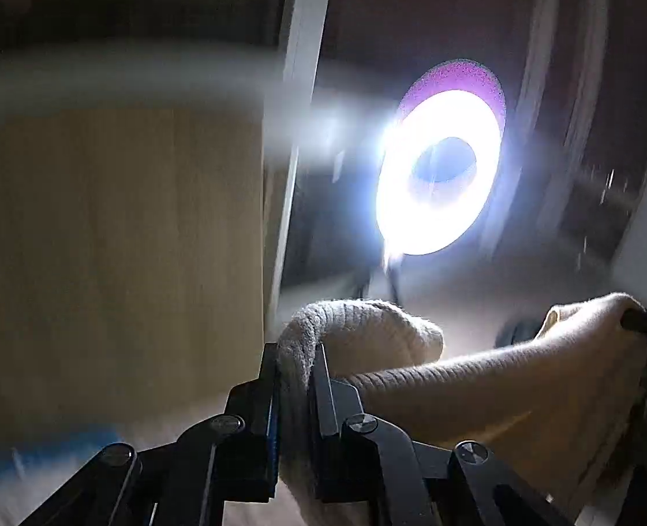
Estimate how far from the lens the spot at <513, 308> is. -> About 969 mm
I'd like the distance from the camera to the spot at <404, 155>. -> About 613 mm
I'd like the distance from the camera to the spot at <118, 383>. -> About 441 mm
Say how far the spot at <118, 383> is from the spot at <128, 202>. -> About 269 mm
